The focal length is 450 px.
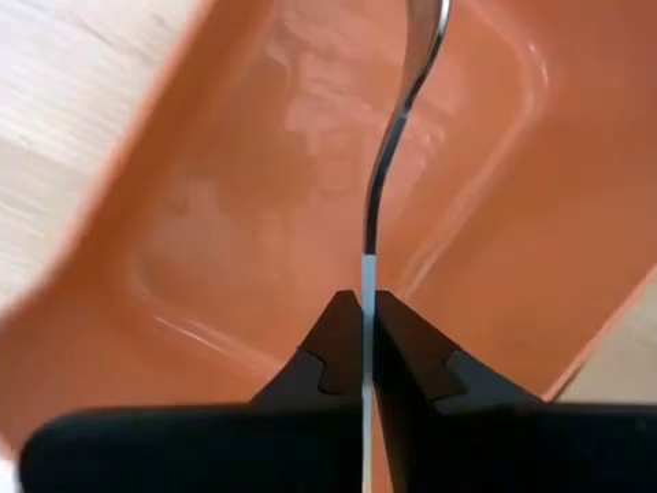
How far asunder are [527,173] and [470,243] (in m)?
0.035

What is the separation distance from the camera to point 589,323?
13.4 cm

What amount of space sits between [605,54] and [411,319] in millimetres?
123

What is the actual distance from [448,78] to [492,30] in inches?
0.93

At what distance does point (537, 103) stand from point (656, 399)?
0.649 ft

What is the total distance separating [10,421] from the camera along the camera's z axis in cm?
10.5

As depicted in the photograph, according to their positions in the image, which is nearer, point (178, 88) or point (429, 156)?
point (178, 88)

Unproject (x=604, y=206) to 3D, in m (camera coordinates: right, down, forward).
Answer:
(0.088, -0.013, 0.144)

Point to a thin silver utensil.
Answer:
[393,125]

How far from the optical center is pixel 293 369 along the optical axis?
0.069 meters

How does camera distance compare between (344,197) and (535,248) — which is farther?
(344,197)

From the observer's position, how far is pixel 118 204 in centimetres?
16.7

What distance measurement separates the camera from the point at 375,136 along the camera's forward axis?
18.0 centimetres

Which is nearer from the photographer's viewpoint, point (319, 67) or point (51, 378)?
point (51, 378)

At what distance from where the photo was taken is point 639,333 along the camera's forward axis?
0.798 ft

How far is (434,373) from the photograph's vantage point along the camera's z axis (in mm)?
68

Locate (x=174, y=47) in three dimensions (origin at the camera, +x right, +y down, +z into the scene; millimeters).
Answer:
(-55, -71, 156)

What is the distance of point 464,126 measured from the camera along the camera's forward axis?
0.605 feet
